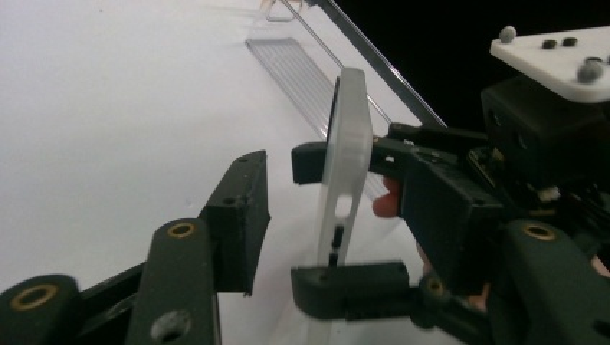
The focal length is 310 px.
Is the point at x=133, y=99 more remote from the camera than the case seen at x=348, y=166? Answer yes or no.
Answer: yes
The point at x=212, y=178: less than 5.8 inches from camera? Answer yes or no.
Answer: no
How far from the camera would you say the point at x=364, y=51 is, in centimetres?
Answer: About 51.5 centimetres.
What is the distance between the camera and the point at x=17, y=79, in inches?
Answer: Depth: 8.0 inches.
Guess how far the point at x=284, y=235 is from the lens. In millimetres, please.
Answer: Maybe 244 millimetres.
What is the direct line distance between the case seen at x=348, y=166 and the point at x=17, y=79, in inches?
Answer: Close to 9.3 inches.
